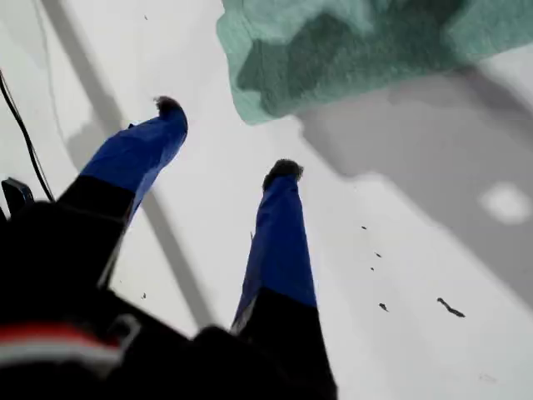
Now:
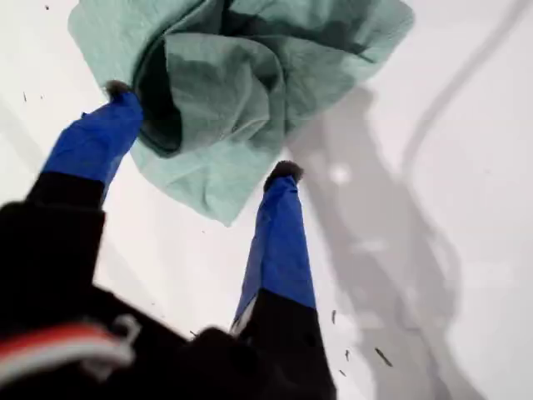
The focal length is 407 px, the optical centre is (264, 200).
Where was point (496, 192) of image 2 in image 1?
out of view
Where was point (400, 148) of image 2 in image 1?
out of view
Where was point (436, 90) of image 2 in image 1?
out of view
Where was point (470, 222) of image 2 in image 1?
out of view
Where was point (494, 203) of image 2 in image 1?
out of view
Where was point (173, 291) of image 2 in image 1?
[442, 278]
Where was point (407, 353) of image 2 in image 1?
out of view
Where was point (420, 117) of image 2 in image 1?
out of view
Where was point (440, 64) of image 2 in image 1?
out of view
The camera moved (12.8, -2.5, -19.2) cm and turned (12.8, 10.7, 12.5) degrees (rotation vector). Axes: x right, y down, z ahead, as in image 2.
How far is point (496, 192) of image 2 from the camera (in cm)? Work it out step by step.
In image 1: out of view, so can't triangulate
Depth by eye ≈ 22.7 cm
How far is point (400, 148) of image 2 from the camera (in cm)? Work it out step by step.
In image 1: out of view, so can't triangulate
Depth by eye ≈ 23.7 cm
